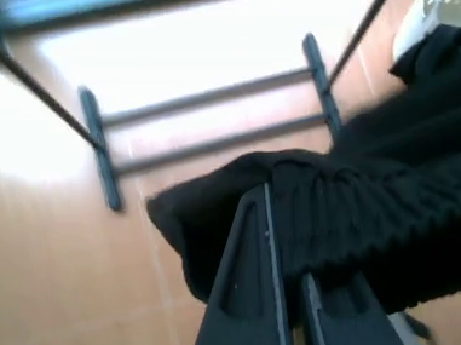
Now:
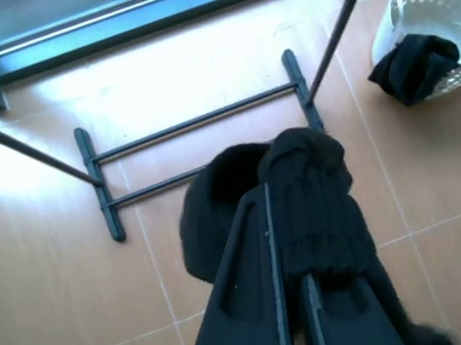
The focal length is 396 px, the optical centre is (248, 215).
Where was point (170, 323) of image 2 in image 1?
[161, 302]
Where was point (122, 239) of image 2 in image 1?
[119, 208]
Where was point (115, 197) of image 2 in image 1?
[116, 164]
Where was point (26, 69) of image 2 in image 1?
[36, 23]
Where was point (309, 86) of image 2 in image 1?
[328, 73]
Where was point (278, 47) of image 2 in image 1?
[301, 29]
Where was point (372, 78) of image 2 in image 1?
[392, 70]
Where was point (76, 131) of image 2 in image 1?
[82, 91]
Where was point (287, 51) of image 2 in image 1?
[309, 35]
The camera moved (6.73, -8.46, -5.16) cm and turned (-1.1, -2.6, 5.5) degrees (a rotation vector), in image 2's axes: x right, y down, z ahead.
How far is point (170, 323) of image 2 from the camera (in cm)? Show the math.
In image 1: (161, 302)
Lens distortion: small
With the camera's turn undone = (161, 302) rotated by (1.1, 2.6, -5.5) degrees = (188, 300)
Shift in y = 300 - 323 = -23 px
Pixels from centre = 300 - 215 = 85 px
Depth = (focal length * move down - pixels from centre * move ahead) / shift = (396 * (-8.46) - 85 * (-5.16)) / (-23) = (-3350.16 - (-438.6)) / (-23) = -2911.56 / (-23) = 126.6 cm
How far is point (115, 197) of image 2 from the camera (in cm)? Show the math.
In image 1: (116, 164)
Lens distortion: small
With the camera's turn undone = (116, 164) rotated by (1.1, 2.6, -5.5) degrees = (131, 169)
Shift in y = 169 - 197 = -28 px
Pixels from centre = 169 - 215 = -46 px
Depth = (focal length * move down - pixels from centre * move ahead) / shift = (396 * (-8.46) - (-46) * (-5.16)) / (-28) = (-3350.16 - 237.36) / (-28) = -3587.52 / (-28) = 128.1 cm
